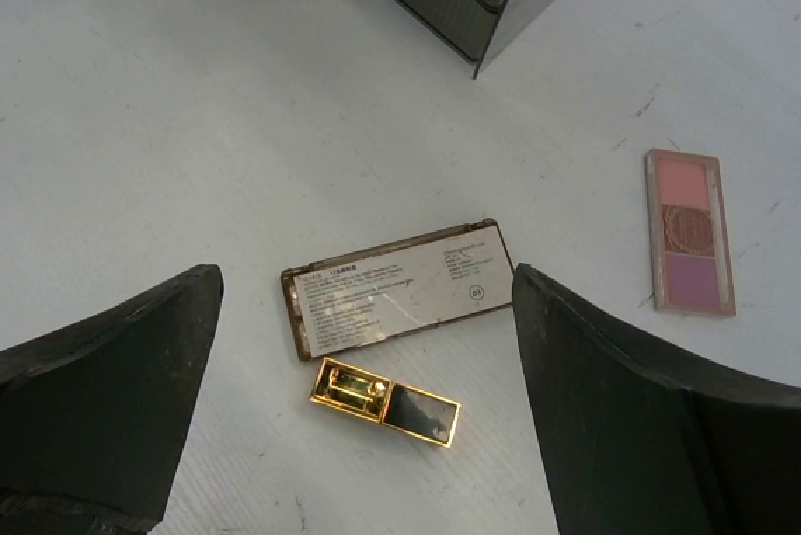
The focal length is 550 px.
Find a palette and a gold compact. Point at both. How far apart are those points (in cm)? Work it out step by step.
Palette: at (689, 239), depth ≈ 33.6 cm
Gold compact: at (386, 402), depth ≈ 27.3 cm
Offset across the image ≈ 20.2 cm
Depth offset = 33.6 − 27.3 = 6.3 cm
Straight-line distance = √(offset across the image² + depth offset²) = √(20.2² + 6.3²) = 21.2 cm
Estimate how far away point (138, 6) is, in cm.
36.0
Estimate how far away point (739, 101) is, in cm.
38.3
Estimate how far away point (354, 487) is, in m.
0.28
